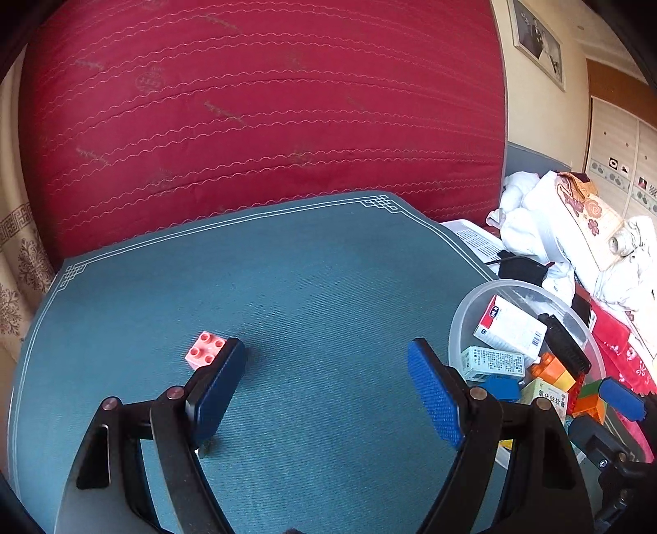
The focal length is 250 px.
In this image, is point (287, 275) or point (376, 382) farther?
point (287, 275)

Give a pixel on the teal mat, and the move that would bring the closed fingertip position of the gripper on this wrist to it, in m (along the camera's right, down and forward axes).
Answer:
(312,287), offset (-0.014, -0.019, 0.168)

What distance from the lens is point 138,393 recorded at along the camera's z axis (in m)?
0.175

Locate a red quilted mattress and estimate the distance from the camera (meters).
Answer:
[263,115], 0.445 meters

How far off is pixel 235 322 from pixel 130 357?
0.435 ft

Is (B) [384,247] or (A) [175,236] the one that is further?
(A) [175,236]

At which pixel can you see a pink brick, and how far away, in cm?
[205,349], 18.2 cm

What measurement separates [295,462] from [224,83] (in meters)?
0.605

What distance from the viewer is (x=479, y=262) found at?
1.128ft

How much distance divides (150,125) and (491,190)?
3.909 feet

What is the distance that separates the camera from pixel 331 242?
1.245 ft

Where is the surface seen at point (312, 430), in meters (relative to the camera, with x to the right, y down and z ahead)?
(-0.009, 0.121, 0.170)

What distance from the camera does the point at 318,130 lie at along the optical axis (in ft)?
1.663

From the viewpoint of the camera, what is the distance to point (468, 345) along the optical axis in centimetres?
21.7

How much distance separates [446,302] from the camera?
0.278 metres

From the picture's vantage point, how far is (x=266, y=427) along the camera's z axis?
17.0 centimetres

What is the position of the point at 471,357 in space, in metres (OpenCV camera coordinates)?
(0.125, 0.071, 0.181)

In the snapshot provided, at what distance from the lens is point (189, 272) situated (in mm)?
321

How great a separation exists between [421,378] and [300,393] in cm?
13.1

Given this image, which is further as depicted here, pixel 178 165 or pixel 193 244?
pixel 178 165
